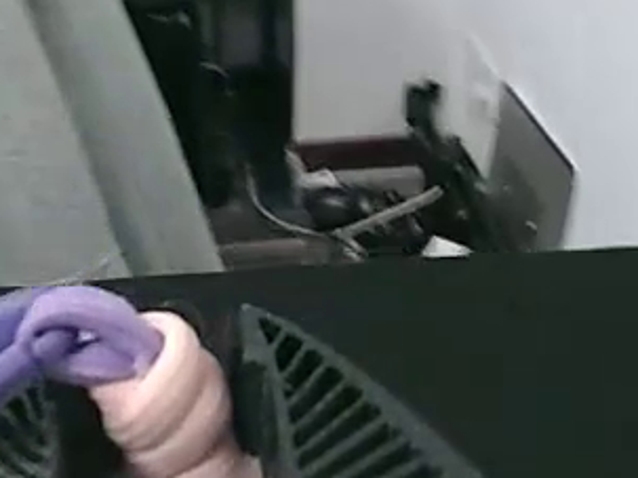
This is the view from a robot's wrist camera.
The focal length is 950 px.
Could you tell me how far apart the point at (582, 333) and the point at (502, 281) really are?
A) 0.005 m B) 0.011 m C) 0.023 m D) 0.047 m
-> D) 0.047 m
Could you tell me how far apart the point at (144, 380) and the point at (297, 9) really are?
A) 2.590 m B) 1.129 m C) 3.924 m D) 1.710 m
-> D) 1.710 m
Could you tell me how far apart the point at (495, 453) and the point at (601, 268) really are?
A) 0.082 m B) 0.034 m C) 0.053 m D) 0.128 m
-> D) 0.128 m
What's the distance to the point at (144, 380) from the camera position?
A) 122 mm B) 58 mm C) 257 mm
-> A) 122 mm
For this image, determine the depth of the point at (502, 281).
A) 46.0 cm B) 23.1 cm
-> A) 46.0 cm
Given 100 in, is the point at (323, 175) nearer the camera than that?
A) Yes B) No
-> A) Yes
